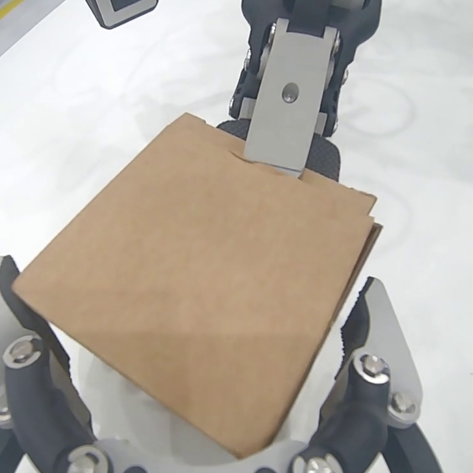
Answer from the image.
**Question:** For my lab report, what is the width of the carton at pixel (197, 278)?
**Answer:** 82 millimetres.

